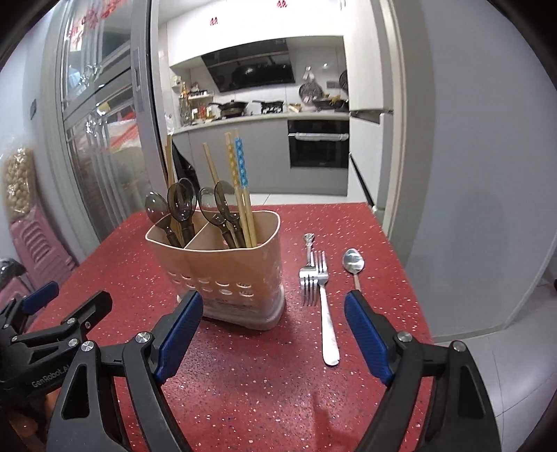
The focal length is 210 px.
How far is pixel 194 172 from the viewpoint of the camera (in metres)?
1.011

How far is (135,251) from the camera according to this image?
0.439m

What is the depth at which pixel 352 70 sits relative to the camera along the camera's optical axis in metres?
0.788

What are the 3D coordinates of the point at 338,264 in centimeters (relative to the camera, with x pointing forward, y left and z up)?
(35.0, -11.1, -4.5)

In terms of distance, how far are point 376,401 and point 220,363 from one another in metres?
0.183

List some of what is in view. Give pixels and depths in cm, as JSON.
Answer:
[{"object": "spoon", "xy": [353, 261], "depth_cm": 33.6}, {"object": "red speckled table", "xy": [251, 382], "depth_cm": 19.5}, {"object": "beige two-part utensil holder", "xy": [226, 275], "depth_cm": 21.1}]

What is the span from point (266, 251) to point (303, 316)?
127 mm

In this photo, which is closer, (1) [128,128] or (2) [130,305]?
(2) [130,305]

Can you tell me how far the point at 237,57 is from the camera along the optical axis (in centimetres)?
157.1

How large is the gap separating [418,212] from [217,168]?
2.013 m

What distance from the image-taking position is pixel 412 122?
292 mm

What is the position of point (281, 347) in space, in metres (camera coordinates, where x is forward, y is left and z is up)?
(0.234, -0.010, -0.131)

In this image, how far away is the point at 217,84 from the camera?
194.2 centimetres

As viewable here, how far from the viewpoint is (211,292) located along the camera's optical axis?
23.6 cm

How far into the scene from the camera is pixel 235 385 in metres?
0.194

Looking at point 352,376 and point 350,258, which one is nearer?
point 352,376

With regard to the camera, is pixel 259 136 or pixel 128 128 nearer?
pixel 128 128

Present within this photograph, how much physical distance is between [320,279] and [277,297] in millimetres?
87
